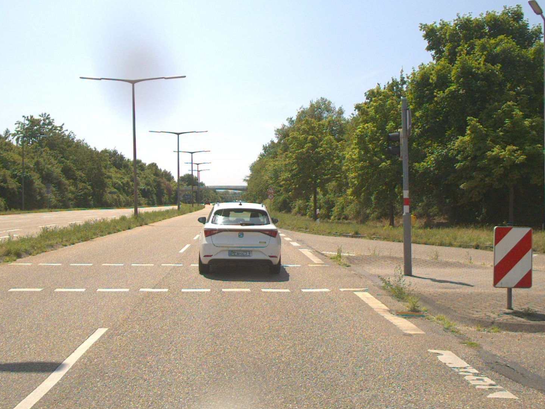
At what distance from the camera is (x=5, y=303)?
337 inches

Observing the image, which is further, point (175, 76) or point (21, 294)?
point (175, 76)

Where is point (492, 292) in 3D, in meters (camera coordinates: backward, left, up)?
(-9.59, -3.44, -1.31)

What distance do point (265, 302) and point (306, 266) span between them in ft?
16.4

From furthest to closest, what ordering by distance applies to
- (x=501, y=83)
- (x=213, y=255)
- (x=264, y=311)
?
(x=501, y=83), (x=213, y=255), (x=264, y=311)

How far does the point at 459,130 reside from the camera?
29968 millimetres

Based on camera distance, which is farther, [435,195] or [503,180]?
[435,195]

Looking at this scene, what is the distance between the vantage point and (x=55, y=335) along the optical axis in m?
6.70

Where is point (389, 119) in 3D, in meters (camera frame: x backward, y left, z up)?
(-34.85, -6.74, 4.64)

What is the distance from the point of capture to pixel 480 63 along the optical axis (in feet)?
99.5

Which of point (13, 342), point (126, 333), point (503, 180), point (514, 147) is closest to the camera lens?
point (13, 342)

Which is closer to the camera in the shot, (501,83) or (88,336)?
(88,336)

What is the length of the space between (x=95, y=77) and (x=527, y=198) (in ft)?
87.5

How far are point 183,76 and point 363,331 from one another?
3367cm

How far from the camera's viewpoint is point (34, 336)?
6.58m

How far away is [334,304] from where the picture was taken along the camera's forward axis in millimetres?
9081

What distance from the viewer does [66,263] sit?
14.1 metres

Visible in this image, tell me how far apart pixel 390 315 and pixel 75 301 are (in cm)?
456

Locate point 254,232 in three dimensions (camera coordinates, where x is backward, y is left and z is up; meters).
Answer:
(-11.50, 0.35, -0.50)

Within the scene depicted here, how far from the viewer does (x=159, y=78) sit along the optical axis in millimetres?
38698

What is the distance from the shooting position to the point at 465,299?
8.36 m

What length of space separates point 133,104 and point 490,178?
72.9ft

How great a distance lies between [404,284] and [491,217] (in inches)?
968
